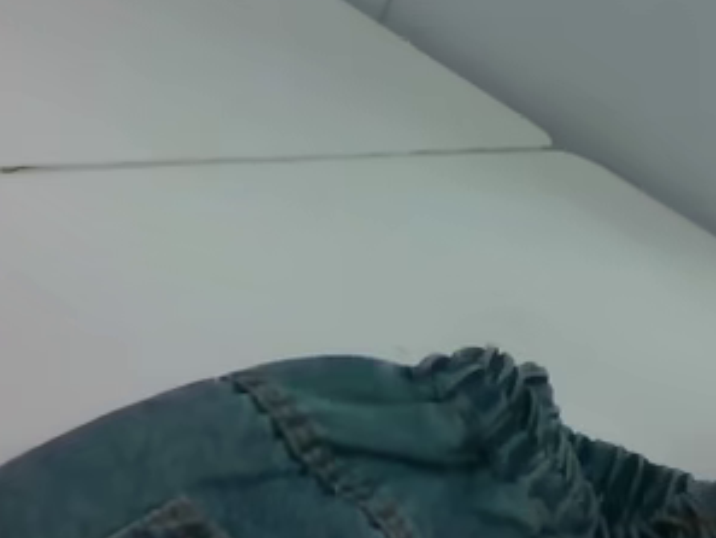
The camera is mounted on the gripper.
Between the surface at [430, 56] and the surface at [1, 63], the one closer to the camera is the surface at [1, 63].
From the viewpoint of this photo, the surface at [68, 399] is 43 centimetres away.
The surface at [591, 433] has a depth from the camera of 56 centimetres.
Going straight from the surface at [700, 211] to the surface at [430, 56] covers 22 centimetres.
The straight-line distance between the surface at [1, 63] and the surface at [591, 433] is 30 centimetres.
